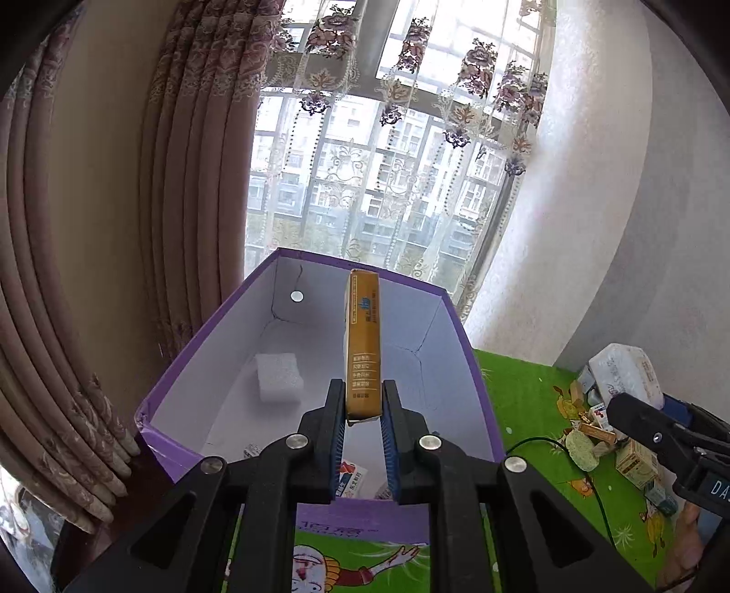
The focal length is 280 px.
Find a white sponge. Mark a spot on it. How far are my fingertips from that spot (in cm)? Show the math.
Where the fingertips would meet: at (359, 388), depth ≈ 13.1 cm
White sponge: at (279, 377), depth ≈ 28.4 cm
Forward = object depth - fingertip depth = 28.4 - 13.1 = 15.3 cm
Right of the fingertips ≈ -8.4 cm
Down from the fingertips ≈ 3.2 cm
Distance = √(forward² + right² + down²) = √(15.3² + (-8.4)² + 3.2²) = 17.7 cm
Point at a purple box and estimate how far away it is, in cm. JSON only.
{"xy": [475, 365], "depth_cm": 24.5}
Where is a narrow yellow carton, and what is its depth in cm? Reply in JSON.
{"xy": [364, 347], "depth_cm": 11.0}
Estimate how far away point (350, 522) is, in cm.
14.4
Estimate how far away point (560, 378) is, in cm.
47.3
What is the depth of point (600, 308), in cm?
42.1
